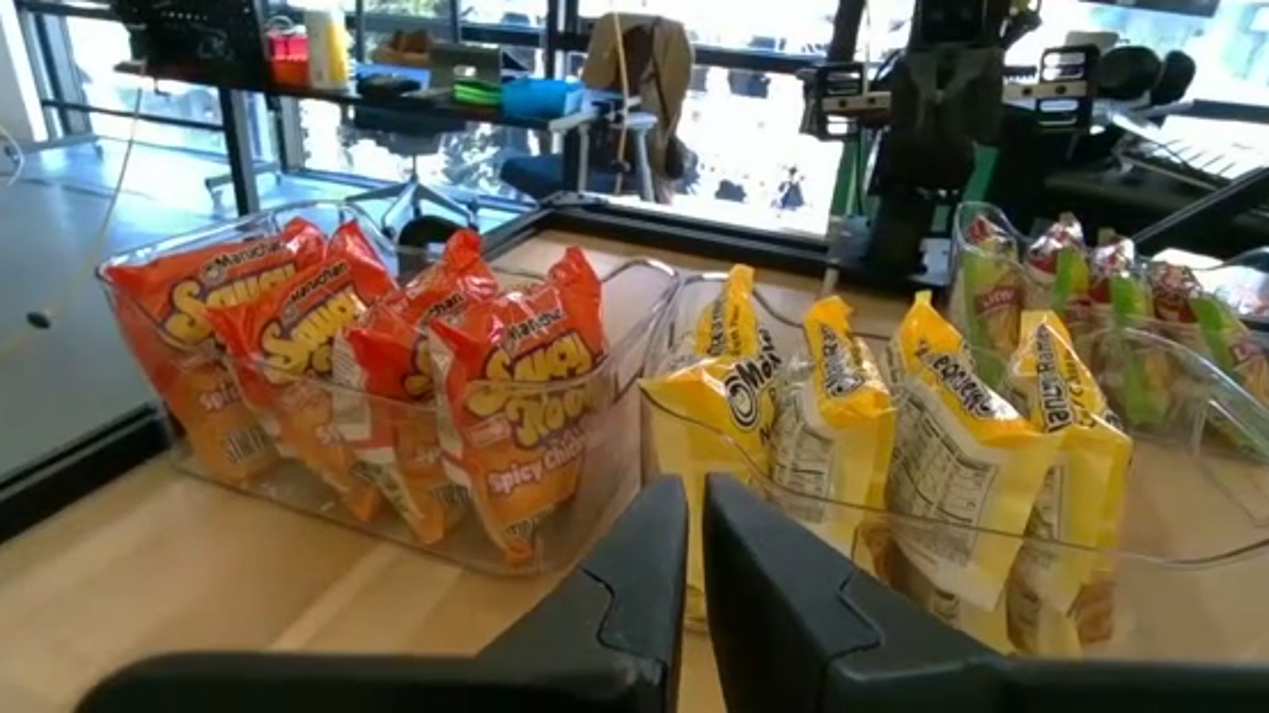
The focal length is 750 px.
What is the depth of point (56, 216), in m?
3.464
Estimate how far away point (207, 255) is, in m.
0.376
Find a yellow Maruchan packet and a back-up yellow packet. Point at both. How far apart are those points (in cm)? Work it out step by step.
Yellow Maruchan packet: at (834, 406), depth ~ 27.9 cm
Back-up yellow packet: at (1059, 397), depth ~ 29.9 cm
Difference across the image ~ 9.8 cm
Depth difference = 29.9 - 27.9 = 2.0 cm
Distance = sqrt(difference across the image**2 + depth difference**2) = sqrt(9.8**2 + 2.0**2) = 10.0 cm
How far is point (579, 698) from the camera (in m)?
0.035
